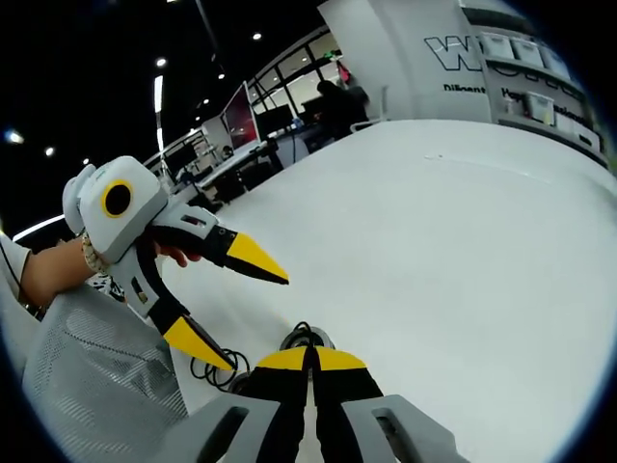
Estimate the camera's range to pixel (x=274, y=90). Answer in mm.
3077 mm
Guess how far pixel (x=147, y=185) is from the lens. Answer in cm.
11.3 cm
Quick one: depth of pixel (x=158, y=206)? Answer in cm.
13.1 cm
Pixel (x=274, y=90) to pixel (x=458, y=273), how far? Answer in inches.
170.1 in
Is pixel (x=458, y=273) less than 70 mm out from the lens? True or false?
false
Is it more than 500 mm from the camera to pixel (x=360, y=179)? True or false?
false
